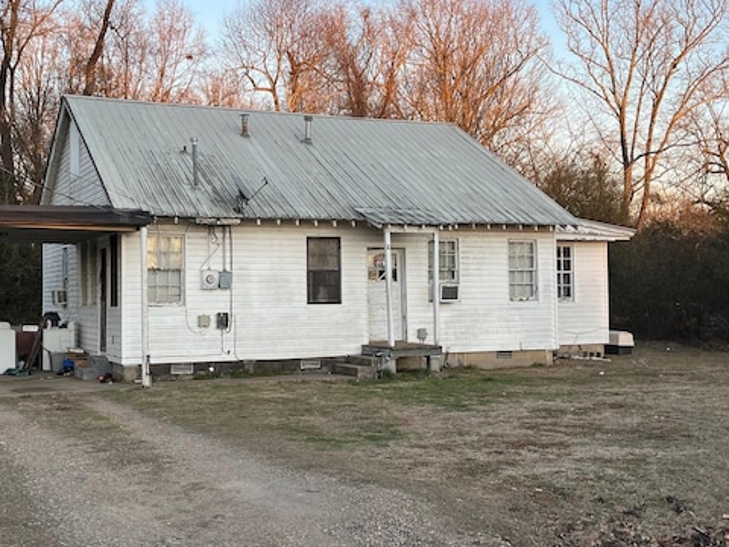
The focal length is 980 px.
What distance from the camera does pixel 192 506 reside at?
7.69 m

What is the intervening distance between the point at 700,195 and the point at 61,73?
25026 millimetres

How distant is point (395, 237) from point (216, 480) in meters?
11.3

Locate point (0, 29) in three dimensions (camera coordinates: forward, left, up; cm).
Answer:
(3609, 1347, 903)

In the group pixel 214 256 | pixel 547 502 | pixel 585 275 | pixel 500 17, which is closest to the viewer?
pixel 547 502

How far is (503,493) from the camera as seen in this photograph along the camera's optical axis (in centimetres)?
809

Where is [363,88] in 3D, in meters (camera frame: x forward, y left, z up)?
(38.71, 0.03, 7.28)

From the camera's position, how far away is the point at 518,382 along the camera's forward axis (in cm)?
1735

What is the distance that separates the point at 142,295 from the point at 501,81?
23824 millimetres

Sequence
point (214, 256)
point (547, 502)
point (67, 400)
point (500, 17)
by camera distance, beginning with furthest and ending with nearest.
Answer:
point (500, 17), point (214, 256), point (67, 400), point (547, 502)

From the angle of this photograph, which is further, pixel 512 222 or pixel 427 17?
pixel 427 17

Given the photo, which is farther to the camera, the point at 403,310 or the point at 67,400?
the point at 403,310

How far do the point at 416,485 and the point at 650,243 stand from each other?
69.8 ft

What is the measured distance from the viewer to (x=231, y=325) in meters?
18.1

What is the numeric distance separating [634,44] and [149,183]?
86.0 ft

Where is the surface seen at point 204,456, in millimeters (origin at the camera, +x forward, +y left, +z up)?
(9970, 1623, -1853)

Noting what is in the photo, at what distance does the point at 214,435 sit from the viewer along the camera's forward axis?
37.4 ft

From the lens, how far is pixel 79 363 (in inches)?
737

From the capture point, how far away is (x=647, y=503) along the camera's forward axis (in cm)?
762

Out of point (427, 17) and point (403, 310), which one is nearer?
point (403, 310)

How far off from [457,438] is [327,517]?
154 inches

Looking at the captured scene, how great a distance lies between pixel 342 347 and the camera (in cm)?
1897

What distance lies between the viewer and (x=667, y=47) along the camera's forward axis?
38.2 metres
